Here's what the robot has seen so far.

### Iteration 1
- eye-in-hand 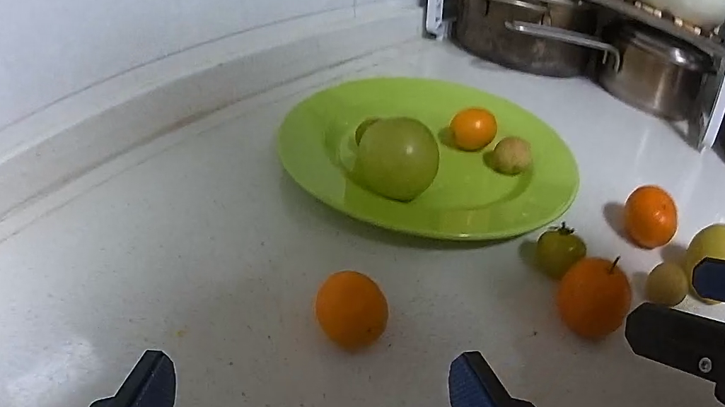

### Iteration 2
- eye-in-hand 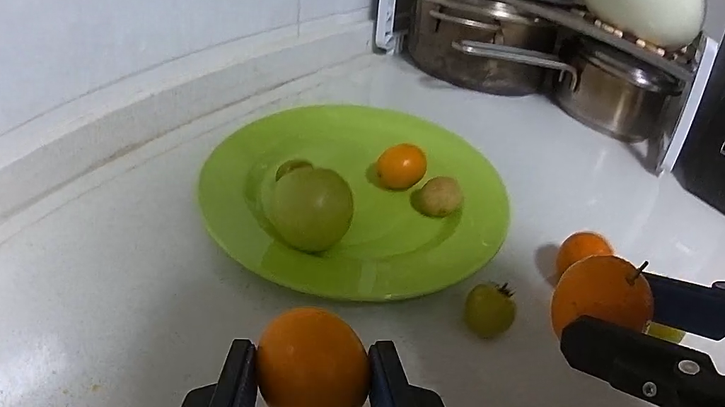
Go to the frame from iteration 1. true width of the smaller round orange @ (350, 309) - 35 mm
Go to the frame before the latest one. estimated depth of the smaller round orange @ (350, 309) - 180 mm
